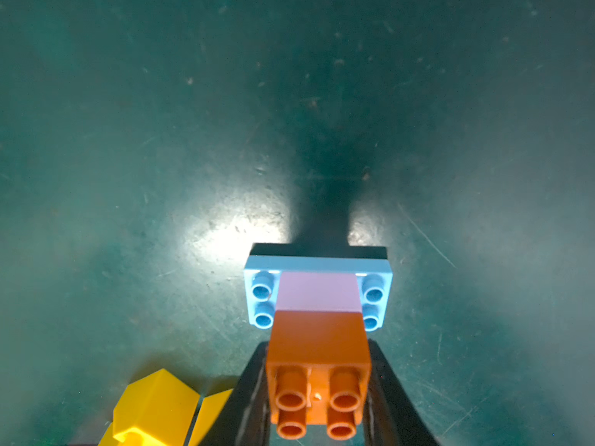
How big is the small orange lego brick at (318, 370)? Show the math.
True size ≈ 3.6 cm
Edge pixels: (318, 424), (319, 311)
Apparent size = √((319 - 318)² + (424 - 311)²) = 113 px
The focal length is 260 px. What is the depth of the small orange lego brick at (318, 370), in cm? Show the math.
Distance from the camera = focal length · true size / apparent size = 260 · 3.6 / 113 = 8.3 cm
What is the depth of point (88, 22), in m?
0.072
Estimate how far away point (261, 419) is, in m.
0.080
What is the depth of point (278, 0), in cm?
6.9
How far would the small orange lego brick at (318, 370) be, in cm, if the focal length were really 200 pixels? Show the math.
Distance from the camera = focal length · true size / apparent size = 200 · 3.6 / 113 = 6.4 cm
